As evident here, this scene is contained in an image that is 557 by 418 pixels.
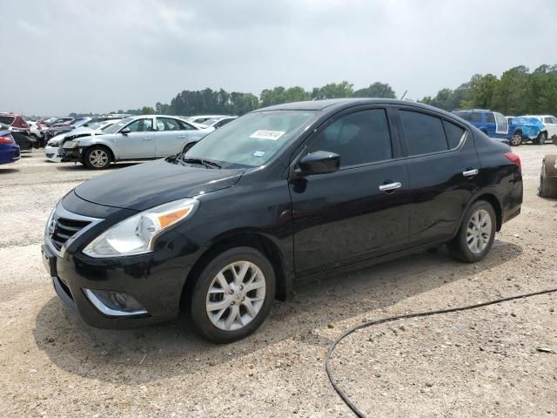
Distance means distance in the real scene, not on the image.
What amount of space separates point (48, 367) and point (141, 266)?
2.96 ft

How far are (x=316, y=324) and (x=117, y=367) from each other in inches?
56.3

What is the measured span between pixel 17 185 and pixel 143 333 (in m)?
8.05

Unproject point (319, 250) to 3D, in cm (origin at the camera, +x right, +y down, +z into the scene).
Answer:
(31, 31, 355)

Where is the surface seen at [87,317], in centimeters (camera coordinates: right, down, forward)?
(-120, 68, 294)

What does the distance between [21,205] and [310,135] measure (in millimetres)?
5992

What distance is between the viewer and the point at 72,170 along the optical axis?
1322cm

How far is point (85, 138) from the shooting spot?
1350cm

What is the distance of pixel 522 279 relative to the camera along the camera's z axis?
4.40 m

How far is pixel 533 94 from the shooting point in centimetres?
5072

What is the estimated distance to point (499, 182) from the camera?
484 centimetres

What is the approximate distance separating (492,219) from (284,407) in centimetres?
335

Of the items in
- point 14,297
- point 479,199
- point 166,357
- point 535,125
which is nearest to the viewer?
point 166,357

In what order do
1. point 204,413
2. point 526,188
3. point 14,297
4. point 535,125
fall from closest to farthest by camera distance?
1. point 204,413
2. point 14,297
3. point 526,188
4. point 535,125

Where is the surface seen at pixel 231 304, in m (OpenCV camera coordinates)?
(-0.31, 0.64, 3.15)

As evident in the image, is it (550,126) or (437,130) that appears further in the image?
(550,126)

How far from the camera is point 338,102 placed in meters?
4.05

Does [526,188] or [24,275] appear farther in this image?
[526,188]

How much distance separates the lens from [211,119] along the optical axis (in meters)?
21.5

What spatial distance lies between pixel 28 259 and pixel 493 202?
4.93 meters

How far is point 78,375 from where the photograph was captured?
112 inches

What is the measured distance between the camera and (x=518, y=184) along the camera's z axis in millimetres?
5102

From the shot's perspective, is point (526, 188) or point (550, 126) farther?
point (550, 126)
